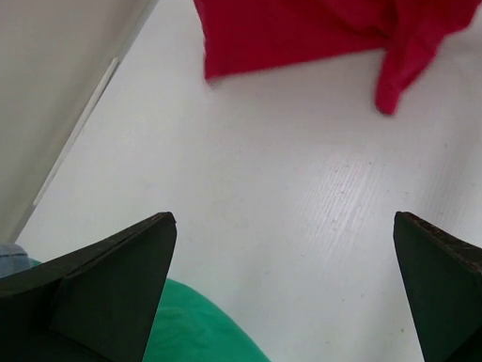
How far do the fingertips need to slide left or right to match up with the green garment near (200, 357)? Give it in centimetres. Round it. 9 centimetres to the left
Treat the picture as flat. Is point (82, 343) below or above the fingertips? below
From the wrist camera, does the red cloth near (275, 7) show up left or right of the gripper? left
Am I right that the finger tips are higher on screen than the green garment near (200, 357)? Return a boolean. true
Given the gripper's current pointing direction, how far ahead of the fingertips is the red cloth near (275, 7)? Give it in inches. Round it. 13 inches
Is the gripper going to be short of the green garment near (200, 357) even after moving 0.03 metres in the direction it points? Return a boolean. false
